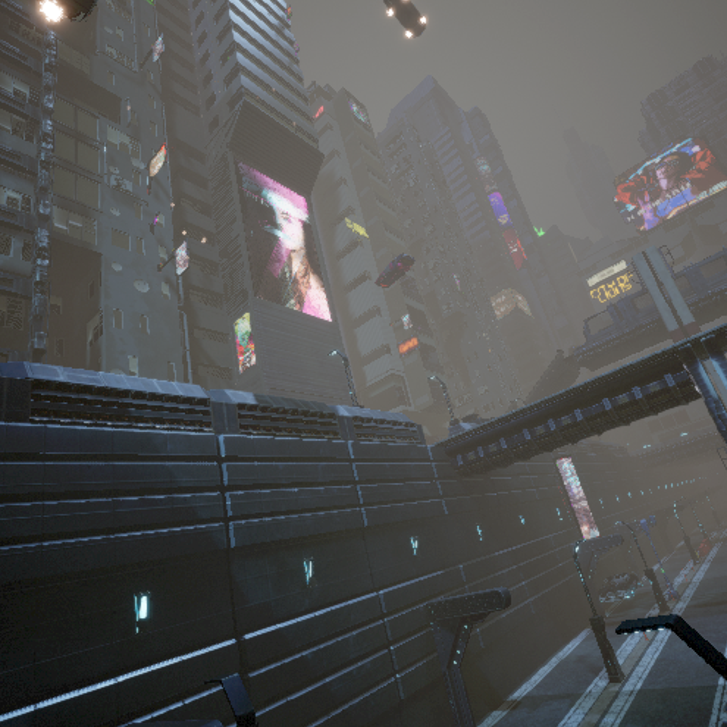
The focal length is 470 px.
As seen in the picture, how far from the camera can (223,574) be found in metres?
13.9

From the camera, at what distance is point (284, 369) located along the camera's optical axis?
35.3 m

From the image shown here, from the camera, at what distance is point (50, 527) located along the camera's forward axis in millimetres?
11332

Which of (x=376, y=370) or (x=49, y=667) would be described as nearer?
(x=49, y=667)

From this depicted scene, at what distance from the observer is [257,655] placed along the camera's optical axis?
13325 millimetres

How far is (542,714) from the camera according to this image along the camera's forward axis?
57.6 feet

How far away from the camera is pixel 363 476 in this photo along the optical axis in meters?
19.7

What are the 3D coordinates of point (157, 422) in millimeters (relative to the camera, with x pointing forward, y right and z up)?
(14910, -6210, -1823)

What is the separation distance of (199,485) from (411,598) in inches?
393

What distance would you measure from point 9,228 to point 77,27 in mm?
26190

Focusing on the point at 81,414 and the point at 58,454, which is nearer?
the point at 58,454

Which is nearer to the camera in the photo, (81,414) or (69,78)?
(81,414)

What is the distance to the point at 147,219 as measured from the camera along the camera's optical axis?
1345 inches

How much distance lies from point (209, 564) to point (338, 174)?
72131 millimetres

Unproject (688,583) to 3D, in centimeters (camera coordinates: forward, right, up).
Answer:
(3331, 2472, -1675)

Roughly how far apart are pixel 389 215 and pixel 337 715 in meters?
71.7

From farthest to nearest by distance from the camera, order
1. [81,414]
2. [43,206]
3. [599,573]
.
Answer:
1. [599,573]
2. [43,206]
3. [81,414]

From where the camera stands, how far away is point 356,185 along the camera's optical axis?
77609 millimetres

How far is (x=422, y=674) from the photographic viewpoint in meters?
17.3

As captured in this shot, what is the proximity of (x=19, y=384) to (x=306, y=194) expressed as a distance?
39.7 m

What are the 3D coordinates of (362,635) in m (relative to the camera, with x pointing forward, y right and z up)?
(16.13, 0.01, -9.46)

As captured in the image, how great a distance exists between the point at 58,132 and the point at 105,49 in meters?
11.3

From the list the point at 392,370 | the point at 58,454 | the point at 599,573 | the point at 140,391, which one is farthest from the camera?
the point at 392,370
